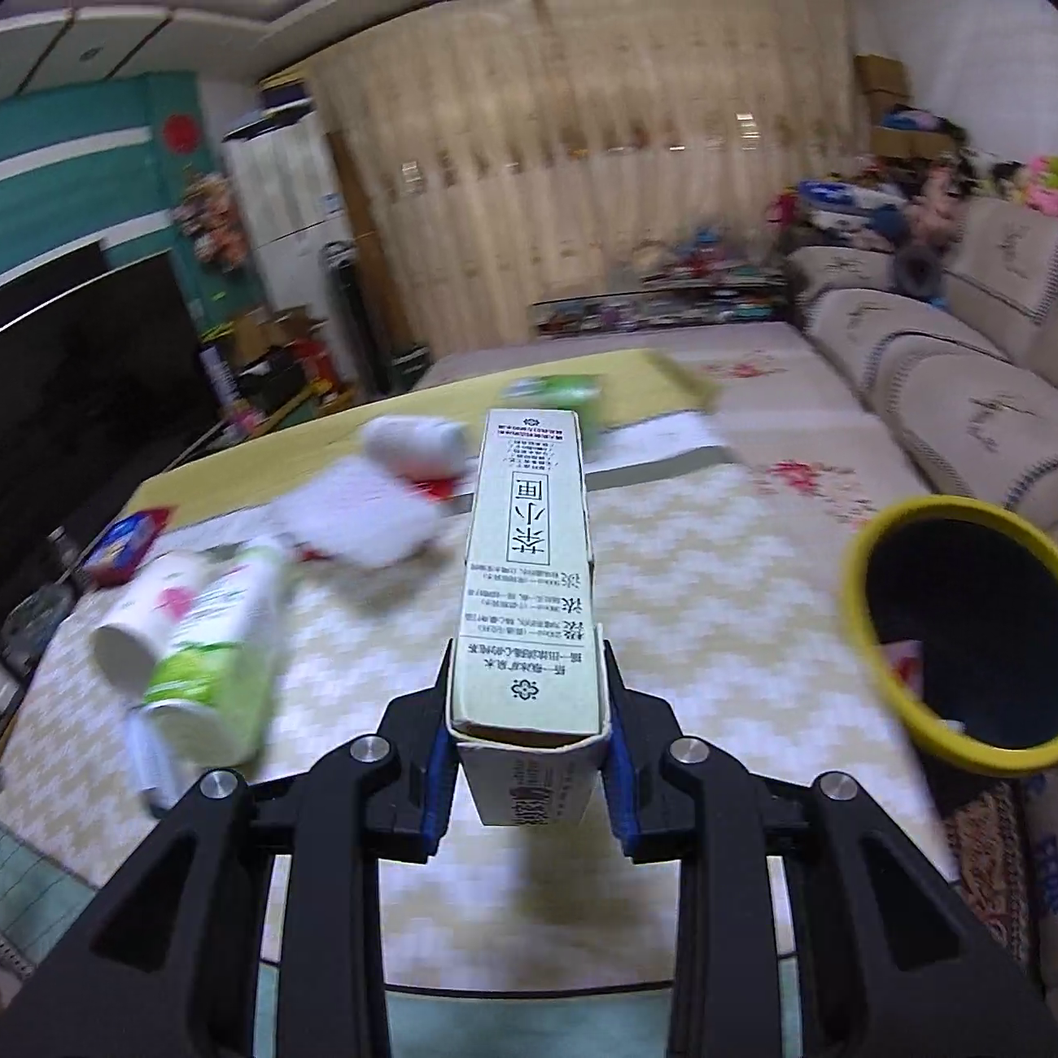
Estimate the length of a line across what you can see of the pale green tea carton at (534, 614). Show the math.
Real size ≈ 2.9 cm
Opposite edges: (458, 620), (594, 611)
Apparent size = √((594 − 458)² + (620 − 611)²) = 136 px
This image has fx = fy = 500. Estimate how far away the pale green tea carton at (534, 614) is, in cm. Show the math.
Depth = focal length × real size ÷ apparent size = 500 × 2.9 ÷ 136 = 10.7 cm
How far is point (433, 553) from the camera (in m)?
0.311
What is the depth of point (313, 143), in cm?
184.0
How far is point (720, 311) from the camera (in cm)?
215.8
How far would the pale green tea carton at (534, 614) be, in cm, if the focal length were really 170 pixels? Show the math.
Depth = focal length × real size ÷ apparent size = 170 × 2.9 ÷ 136 = 3.6 cm
